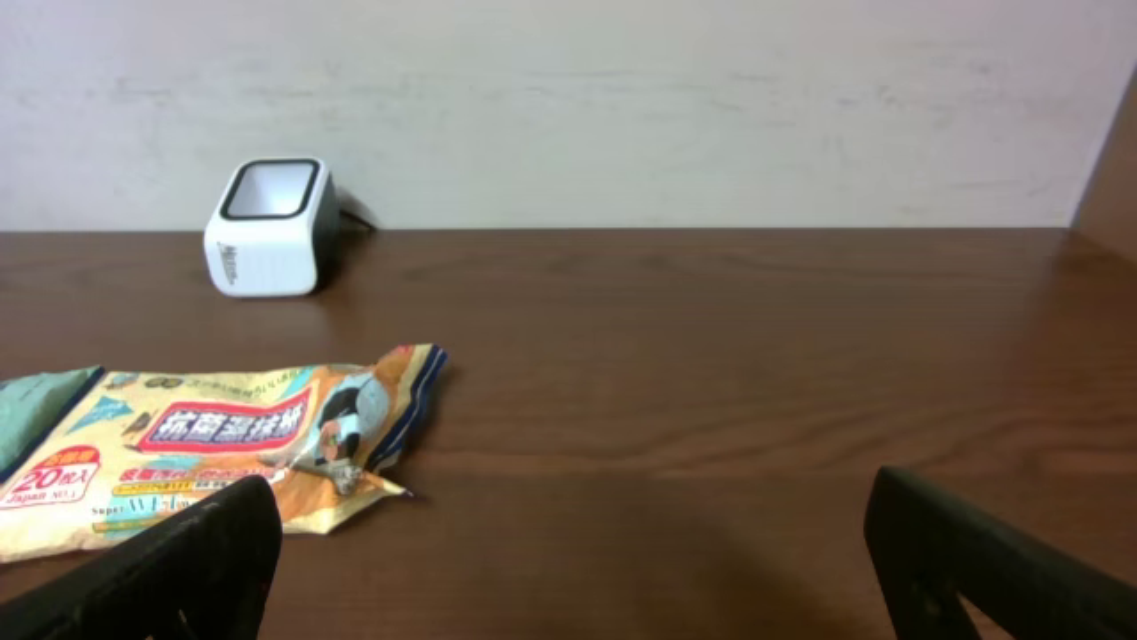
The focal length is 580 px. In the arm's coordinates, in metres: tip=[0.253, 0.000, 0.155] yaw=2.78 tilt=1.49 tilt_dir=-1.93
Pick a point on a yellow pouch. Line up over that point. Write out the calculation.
Yellow pouch: at (196, 443)
Where the gripper would land: below the picture
Gap right in the picture ≈ -0.192 m
Gap up in the picture ≈ 0.157 m
Picture right, in the arm's axes = (cos(yaw), sin(yaw)) = (cos(2.78), sin(2.78)) = (-0.935, 0.354)
Picture up, in the arm's axes = (-sin(yaw), cos(yaw)) = (-0.354, -0.935)
Move = gap right × picture right + gap up × picture up = -0.192 × (-0.935, 0.354) + 0.157 × (-0.354, -0.935) = (0.124, -0.215) m
New position = tip + move = (0.253, 0.000) + (0.124, -0.215) = (0.377, -0.215) m
Distance to move = √(0.124² + (-0.215)²) = 0.248 m
Lined up before moving (within 0.02 m)? 0.248 ≥ 0.02, so no
